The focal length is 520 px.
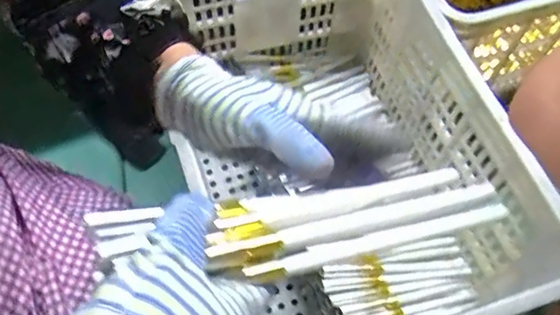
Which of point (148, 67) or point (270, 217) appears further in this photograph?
point (148, 67)

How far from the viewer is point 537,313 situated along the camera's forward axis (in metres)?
0.72

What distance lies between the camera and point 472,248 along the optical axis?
0.67 metres

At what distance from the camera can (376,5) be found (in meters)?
0.74

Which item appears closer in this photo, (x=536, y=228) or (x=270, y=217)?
(x=270, y=217)

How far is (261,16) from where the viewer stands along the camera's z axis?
2.512ft

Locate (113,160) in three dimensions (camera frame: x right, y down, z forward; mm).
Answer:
(-172, 4, 533)

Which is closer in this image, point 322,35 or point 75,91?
point 75,91

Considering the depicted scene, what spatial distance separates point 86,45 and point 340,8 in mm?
527

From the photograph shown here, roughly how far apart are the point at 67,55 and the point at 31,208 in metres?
0.11

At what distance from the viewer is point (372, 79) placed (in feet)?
2.71

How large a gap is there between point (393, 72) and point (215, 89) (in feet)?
1.56

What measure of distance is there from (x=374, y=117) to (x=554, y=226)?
379mm

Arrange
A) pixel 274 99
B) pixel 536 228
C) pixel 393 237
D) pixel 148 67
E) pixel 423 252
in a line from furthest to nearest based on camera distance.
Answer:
pixel 423 252 > pixel 536 228 > pixel 148 67 > pixel 274 99 > pixel 393 237

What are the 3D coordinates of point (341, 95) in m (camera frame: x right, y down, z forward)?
(0.108, -0.109, 0.908)

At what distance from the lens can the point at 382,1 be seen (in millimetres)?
723

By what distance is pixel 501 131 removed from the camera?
1.796 ft

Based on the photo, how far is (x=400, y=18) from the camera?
69.0cm

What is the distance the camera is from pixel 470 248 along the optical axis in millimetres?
681

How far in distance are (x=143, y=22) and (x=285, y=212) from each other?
0.565 feet

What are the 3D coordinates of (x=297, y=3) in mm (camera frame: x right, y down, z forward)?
(26, -228, 766)

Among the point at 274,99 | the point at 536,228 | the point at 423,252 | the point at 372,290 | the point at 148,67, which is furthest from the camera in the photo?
the point at 423,252

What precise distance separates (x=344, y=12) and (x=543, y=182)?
0.42m
